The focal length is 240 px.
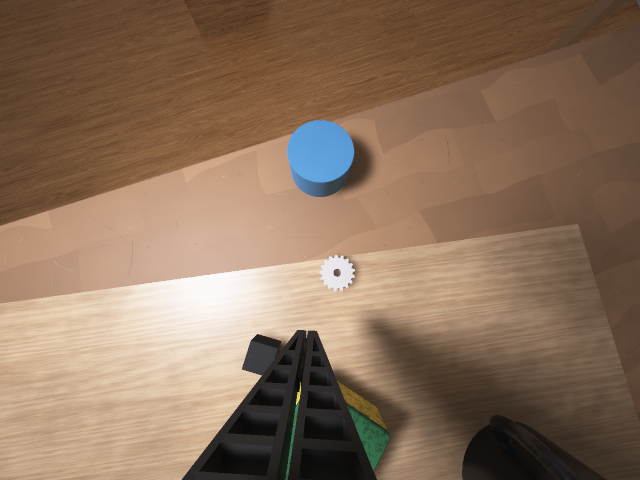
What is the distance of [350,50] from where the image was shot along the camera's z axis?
4.425 feet

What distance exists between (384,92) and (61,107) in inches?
67.55

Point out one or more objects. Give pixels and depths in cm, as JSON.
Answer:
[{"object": "cylinder", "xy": [320, 157], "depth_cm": 21.2}, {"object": "block", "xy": [261, 354], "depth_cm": 19.8}, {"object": "gear", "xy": [343, 275], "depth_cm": 22.6}]

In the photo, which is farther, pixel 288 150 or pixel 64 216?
pixel 64 216

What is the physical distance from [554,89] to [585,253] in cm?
18.7

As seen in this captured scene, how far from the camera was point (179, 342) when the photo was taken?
0.22m

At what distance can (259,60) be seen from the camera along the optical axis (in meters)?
1.33

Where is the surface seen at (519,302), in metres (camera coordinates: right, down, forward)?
(0.194, 0.061, 0.233)

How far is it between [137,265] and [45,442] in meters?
0.16

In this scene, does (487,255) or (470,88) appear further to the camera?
(470,88)

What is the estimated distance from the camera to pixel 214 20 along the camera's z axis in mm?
1285

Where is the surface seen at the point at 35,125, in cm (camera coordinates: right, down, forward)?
(-147.3, -59.3, 124.0)

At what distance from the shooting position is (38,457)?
0.20 meters

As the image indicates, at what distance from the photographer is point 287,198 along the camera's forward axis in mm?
246

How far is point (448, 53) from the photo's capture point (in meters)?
1.36

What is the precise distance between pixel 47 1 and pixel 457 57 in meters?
2.34

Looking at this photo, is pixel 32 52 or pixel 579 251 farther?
pixel 32 52

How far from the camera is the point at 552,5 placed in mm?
1426
